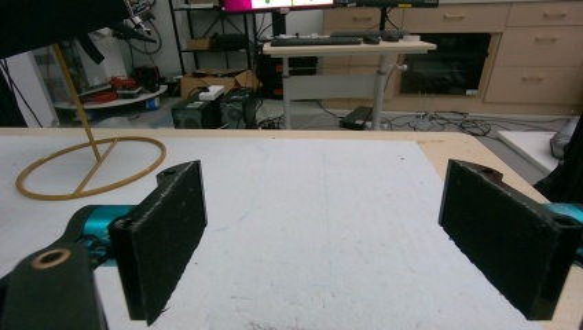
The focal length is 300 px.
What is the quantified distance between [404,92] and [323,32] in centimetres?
85.5

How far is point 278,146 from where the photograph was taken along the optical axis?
407 mm

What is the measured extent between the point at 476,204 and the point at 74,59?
327.6 centimetres

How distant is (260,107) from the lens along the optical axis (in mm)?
2777

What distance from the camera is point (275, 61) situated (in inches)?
109.81

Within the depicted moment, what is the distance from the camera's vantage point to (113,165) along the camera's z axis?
365 millimetres

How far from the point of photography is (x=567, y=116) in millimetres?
2384

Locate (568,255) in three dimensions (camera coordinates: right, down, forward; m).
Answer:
(0.058, 0.019, 0.062)

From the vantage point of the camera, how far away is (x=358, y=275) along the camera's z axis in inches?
8.31

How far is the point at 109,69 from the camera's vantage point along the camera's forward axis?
270.2cm

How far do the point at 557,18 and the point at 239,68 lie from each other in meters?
2.710

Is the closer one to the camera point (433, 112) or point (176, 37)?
point (433, 112)

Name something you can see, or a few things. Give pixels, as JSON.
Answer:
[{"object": "ring", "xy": [92, 168]}]

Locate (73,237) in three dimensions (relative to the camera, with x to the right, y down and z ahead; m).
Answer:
(-0.048, 0.016, 0.066)

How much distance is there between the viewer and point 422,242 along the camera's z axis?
0.783ft

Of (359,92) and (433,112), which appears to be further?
(433,112)

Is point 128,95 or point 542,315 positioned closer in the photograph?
point 542,315

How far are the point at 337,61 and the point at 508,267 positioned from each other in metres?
2.599
